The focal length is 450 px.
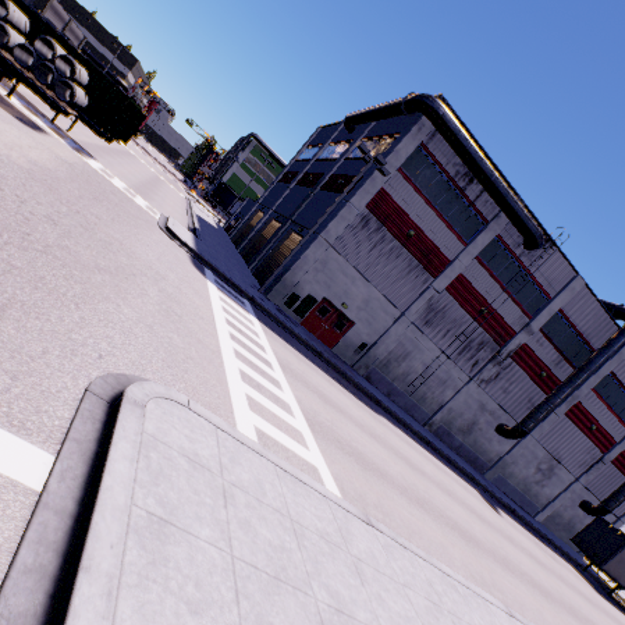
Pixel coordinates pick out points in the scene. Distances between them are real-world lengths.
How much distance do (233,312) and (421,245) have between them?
16420 mm

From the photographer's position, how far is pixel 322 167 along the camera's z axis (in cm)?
3780

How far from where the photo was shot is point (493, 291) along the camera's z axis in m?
32.0

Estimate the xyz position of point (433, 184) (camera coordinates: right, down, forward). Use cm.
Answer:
(715, -765, 2856)

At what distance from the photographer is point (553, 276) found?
32.9 m

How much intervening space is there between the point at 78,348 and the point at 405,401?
96.3ft

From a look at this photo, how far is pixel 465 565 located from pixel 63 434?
11.5m

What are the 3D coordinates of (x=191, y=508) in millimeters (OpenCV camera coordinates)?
(-1315, 2124, 4566)

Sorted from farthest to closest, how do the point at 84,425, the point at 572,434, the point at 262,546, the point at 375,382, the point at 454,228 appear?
1. the point at 572,434
2. the point at 375,382
3. the point at 454,228
4. the point at 262,546
5. the point at 84,425

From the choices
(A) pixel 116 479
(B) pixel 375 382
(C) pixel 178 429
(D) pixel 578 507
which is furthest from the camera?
(D) pixel 578 507

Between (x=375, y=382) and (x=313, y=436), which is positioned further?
(x=375, y=382)

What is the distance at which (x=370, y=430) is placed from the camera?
18.0 m

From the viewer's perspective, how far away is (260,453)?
23.4 ft

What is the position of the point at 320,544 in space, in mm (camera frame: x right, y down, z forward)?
(105, 3291, 6126)

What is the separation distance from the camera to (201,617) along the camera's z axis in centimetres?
347

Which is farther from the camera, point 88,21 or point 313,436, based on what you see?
point 88,21

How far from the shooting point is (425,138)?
1079 inches

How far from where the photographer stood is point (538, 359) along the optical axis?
34.9 meters

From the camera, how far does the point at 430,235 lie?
29417 mm

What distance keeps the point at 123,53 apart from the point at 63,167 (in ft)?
254

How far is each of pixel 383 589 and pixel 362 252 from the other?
23.4 metres

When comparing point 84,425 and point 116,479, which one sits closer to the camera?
point 116,479

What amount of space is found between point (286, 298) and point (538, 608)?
19310mm
